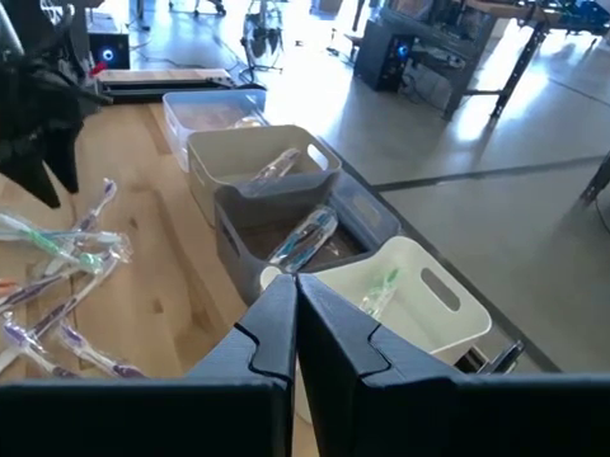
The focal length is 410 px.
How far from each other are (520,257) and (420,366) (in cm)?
224.0

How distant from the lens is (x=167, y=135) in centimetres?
71.1

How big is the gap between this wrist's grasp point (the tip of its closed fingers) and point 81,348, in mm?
348

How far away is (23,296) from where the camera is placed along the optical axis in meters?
0.396

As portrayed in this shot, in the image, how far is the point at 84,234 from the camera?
473 millimetres

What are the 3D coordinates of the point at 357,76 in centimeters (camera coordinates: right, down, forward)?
(46.1, -136.2, 375.3)

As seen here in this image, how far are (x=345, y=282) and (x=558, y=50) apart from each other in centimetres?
606.8

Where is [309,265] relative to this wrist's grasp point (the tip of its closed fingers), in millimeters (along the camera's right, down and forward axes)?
(5, 29, 413)

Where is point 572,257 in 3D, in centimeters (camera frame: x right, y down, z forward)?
(129.8, 13.9, 214.8)

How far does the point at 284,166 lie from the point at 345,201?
0.409 feet

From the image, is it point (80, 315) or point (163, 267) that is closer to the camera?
point (80, 315)

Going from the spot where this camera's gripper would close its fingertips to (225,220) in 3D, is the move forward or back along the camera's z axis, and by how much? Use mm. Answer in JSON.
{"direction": "forward", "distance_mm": 339}

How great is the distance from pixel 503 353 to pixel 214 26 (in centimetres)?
453.6

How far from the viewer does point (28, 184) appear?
382 millimetres

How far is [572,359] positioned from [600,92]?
3.593 metres

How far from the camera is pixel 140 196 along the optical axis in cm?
56.9

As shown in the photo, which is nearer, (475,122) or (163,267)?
(163,267)

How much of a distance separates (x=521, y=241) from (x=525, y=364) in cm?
81.0

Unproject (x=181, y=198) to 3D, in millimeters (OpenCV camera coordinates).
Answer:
(-180, -43, 583)

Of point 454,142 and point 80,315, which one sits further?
point 454,142

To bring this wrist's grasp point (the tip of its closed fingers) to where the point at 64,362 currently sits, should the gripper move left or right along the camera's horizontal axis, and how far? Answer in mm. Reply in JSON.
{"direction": "left", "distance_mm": 220}

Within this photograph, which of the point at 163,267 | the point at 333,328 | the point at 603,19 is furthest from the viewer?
the point at 603,19

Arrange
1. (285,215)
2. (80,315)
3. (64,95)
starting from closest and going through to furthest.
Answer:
(64,95), (80,315), (285,215)

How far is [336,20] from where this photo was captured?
486.5 centimetres

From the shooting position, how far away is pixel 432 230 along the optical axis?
6.903 feet

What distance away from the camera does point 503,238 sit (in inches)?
85.20

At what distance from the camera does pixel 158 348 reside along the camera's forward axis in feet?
1.296
